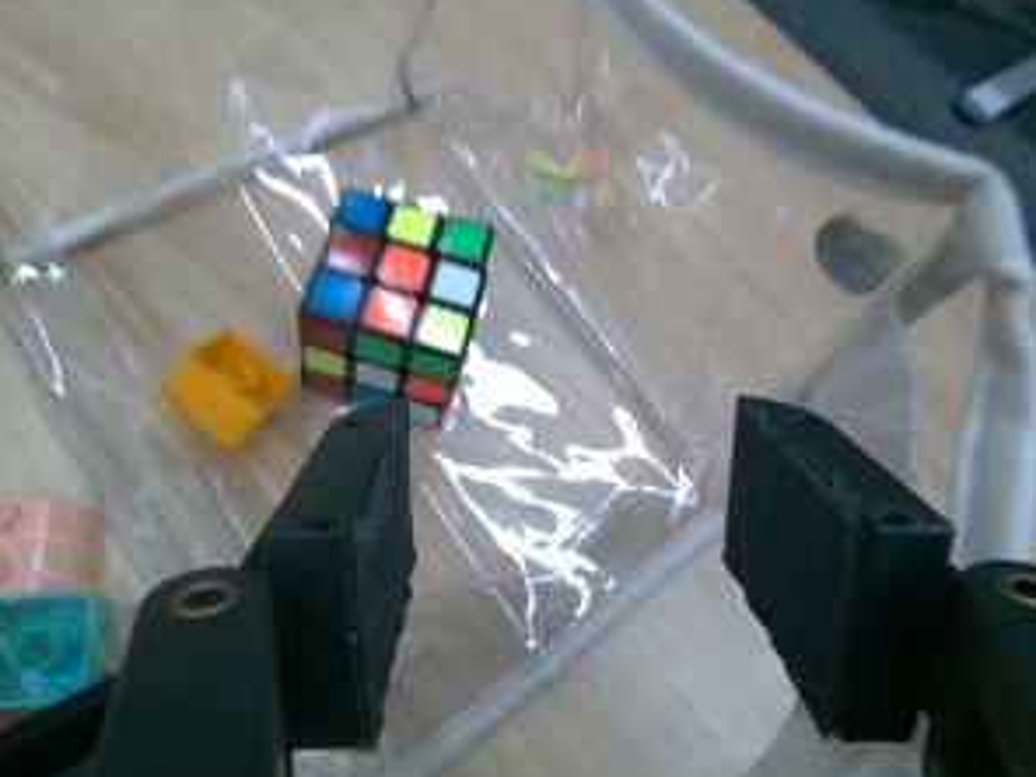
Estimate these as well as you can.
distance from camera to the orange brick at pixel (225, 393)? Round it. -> Along the camera's viewing axis, the orange brick at pixel (225, 393) is 26 cm out.
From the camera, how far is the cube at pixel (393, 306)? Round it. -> The depth of the cube at pixel (393, 306) is 25 cm.
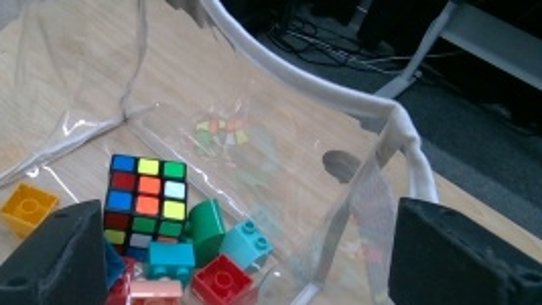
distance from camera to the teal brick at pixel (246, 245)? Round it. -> Along the camera's viewing axis, the teal brick at pixel (246, 245) is 33 cm out.
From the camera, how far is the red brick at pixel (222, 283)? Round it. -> The depth of the red brick at pixel (222, 283) is 32 cm.
